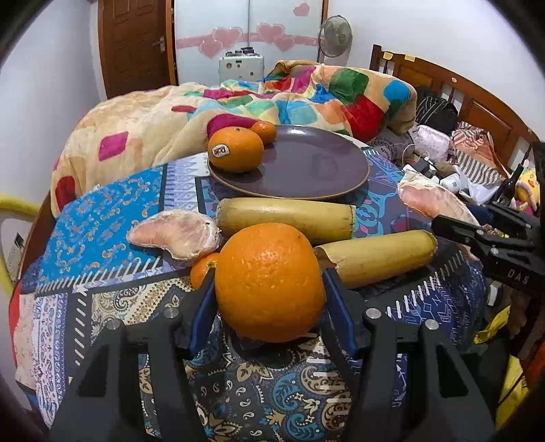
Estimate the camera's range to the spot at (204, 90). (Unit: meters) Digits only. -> 0.765
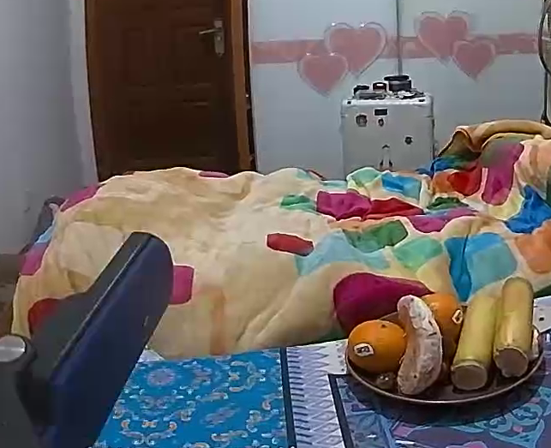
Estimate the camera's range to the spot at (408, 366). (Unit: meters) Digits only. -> 0.467
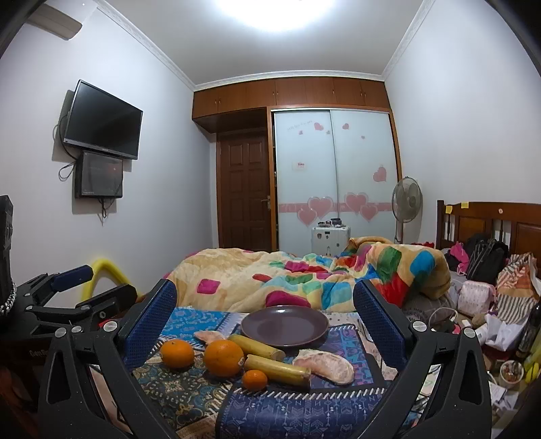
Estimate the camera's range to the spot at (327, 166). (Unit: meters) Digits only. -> 2.212
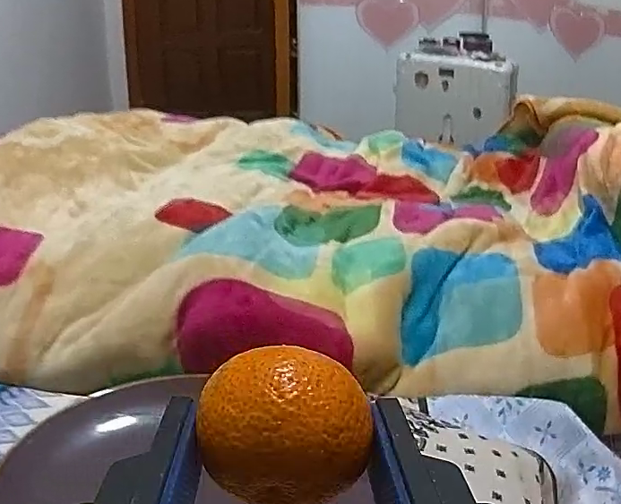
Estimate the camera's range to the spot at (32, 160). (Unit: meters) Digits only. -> 0.713
